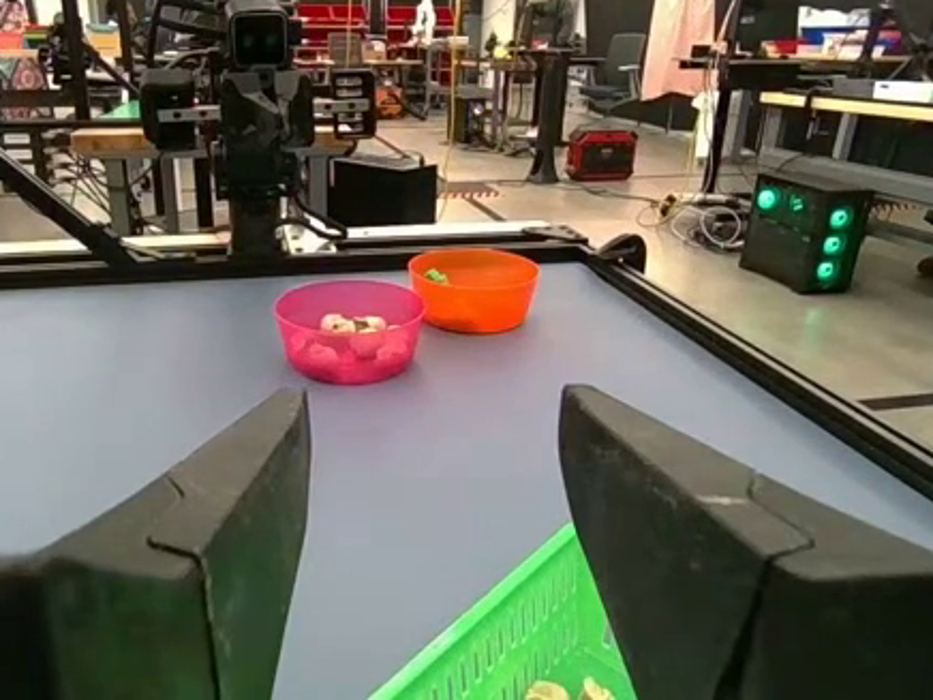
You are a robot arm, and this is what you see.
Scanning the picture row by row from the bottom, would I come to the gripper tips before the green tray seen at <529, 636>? no
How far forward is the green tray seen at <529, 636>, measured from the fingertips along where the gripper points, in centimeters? 10.5 centimeters
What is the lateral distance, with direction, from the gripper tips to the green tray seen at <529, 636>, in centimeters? right 5.0 centimeters
